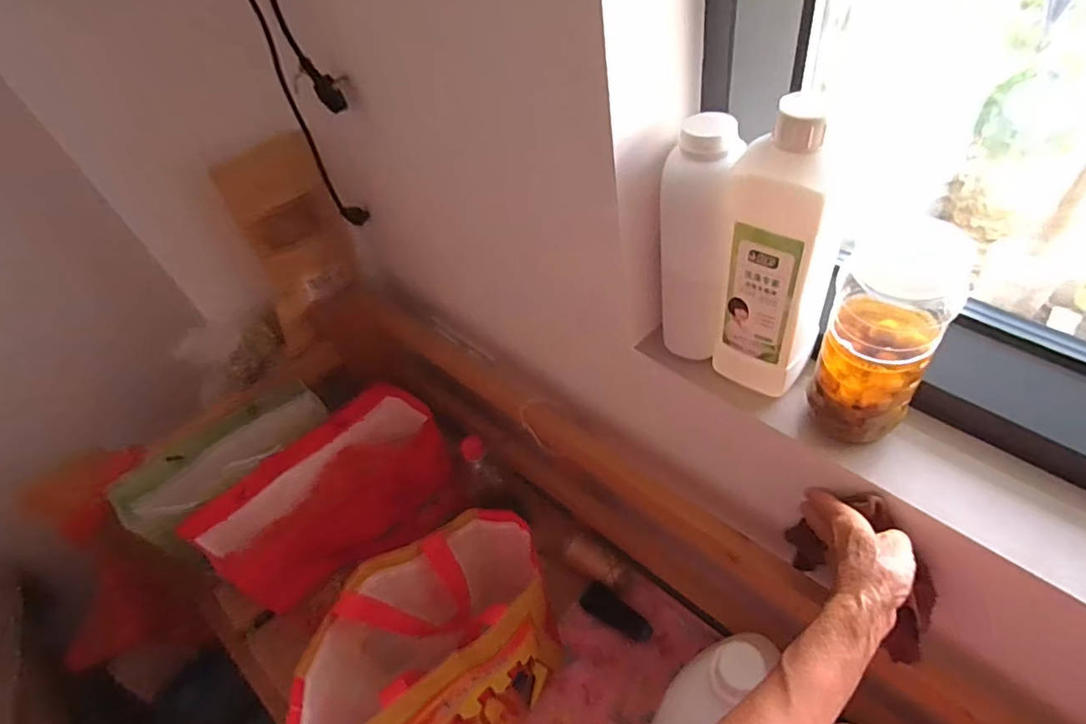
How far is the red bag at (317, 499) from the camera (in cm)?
76.9
